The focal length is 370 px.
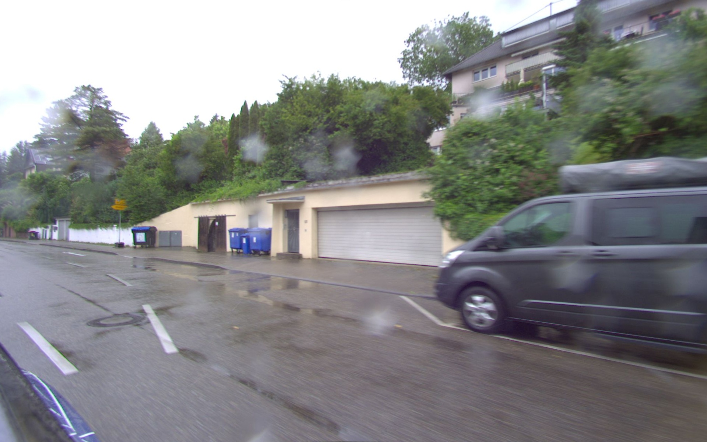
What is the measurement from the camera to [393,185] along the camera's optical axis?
12768 mm

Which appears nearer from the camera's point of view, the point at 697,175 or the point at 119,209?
the point at 697,175

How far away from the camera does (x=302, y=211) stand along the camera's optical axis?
1634 cm

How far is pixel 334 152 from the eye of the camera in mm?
20022

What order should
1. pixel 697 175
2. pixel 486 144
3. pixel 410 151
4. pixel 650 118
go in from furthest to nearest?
pixel 410 151, pixel 486 144, pixel 650 118, pixel 697 175

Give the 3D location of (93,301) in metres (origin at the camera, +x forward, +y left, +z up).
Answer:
(8.36, 5.80, -1.81)

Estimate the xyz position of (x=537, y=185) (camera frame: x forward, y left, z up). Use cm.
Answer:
(918, -472, 84)

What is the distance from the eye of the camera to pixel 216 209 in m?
23.0

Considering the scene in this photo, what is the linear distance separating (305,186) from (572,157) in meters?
12.5

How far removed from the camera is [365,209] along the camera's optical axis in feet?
45.7

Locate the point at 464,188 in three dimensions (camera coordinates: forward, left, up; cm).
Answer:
(979, -311, 82)

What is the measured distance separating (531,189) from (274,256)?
11725mm

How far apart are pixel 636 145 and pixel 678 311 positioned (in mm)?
6576

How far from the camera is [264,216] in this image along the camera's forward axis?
1890 centimetres

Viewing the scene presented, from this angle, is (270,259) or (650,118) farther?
(270,259)

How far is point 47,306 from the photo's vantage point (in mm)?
7590

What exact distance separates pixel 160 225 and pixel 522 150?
24377 millimetres

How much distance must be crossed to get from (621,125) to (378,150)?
47.1 ft

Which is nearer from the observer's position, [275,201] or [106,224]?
[275,201]

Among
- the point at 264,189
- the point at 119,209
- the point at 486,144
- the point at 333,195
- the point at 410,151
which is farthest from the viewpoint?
the point at 119,209

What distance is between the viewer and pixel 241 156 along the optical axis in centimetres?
2587

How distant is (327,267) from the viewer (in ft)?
49.1

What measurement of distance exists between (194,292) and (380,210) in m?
17.5
